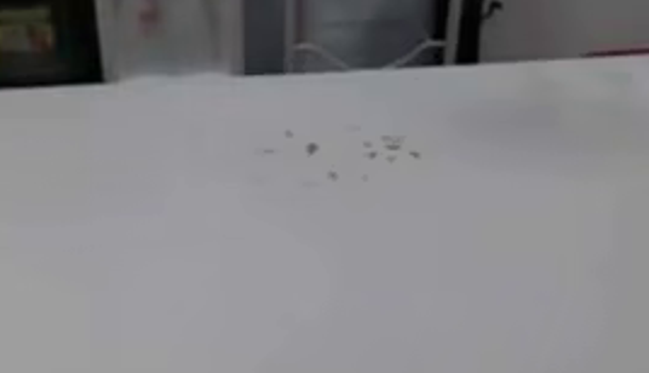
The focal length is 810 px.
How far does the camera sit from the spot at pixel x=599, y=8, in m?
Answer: I'd estimate 2.09 m.
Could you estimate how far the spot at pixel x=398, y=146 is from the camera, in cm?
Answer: The depth is 57 cm.
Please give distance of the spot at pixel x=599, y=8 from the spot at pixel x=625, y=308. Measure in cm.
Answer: They're about 181 cm apart.
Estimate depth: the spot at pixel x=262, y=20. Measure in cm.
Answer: About 199 cm.
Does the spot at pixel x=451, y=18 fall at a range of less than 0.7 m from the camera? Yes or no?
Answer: No
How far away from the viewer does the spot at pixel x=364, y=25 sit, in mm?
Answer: Around 2037 mm.
